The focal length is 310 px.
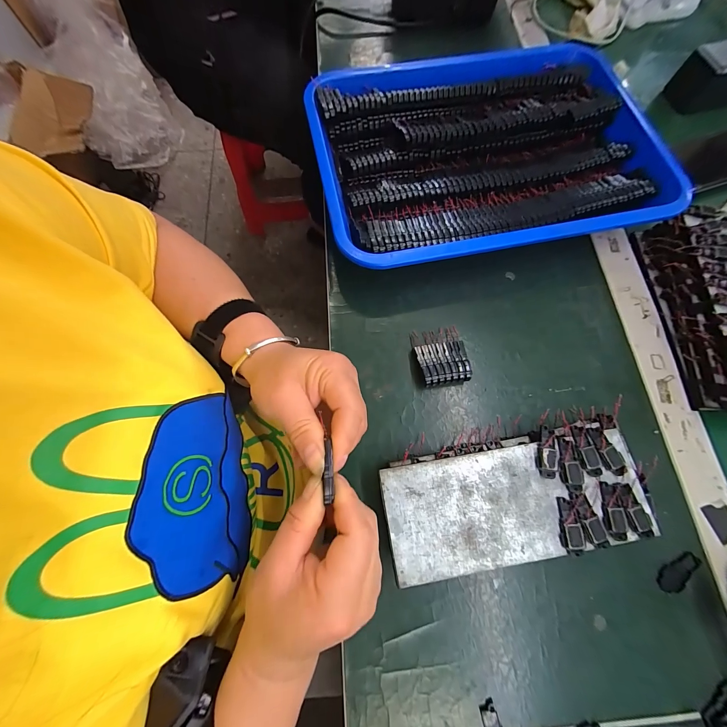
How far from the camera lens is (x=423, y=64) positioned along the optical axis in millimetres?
361

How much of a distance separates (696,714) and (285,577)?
313 mm

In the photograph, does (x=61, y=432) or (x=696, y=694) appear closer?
(x=61, y=432)

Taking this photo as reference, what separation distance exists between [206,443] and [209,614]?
0.356 feet

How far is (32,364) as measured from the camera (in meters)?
0.149

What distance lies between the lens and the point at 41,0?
1313 mm

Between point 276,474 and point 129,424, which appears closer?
point 129,424

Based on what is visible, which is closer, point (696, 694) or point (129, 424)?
point (129, 424)

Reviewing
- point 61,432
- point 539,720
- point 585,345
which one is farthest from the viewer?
point 585,345

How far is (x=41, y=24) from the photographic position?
1.324 metres

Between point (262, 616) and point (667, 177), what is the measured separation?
0.513 metres

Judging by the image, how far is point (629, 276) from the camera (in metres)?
0.326

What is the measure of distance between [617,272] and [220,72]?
2.935 feet

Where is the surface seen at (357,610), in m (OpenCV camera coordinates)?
(-0.003, 0.130, 0.161)

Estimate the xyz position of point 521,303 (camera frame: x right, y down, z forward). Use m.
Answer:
(0.163, -0.062, 0.316)

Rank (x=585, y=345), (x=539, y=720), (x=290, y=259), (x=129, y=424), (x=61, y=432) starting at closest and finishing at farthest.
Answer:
(x=61, y=432)
(x=129, y=424)
(x=539, y=720)
(x=585, y=345)
(x=290, y=259)

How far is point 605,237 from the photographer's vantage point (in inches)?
13.44

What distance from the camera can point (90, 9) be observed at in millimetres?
1378

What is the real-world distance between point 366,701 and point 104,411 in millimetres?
263

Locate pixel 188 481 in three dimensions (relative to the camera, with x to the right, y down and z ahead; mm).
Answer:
(-118, 79, 206)

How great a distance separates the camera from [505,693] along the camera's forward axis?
218mm

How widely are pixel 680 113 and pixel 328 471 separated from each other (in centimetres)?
64.6

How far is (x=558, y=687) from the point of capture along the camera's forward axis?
219mm
